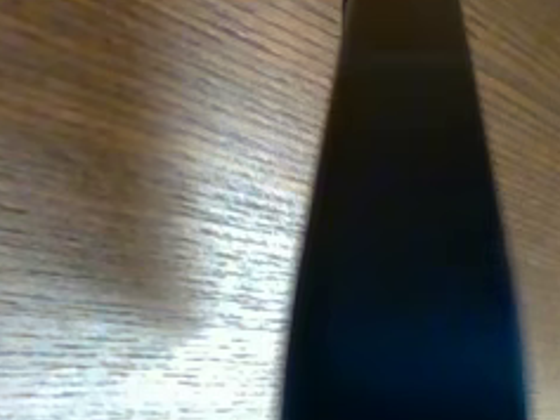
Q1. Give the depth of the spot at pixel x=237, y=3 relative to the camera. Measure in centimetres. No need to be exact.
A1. 12 cm

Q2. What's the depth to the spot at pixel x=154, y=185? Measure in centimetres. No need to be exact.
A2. 13 cm

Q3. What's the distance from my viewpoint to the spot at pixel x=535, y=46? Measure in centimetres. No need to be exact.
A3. 15 cm

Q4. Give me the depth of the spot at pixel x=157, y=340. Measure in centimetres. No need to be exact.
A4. 15 cm

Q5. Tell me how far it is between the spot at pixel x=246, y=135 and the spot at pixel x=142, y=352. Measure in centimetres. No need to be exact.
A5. 5 cm

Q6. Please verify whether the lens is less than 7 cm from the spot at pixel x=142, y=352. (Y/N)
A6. N

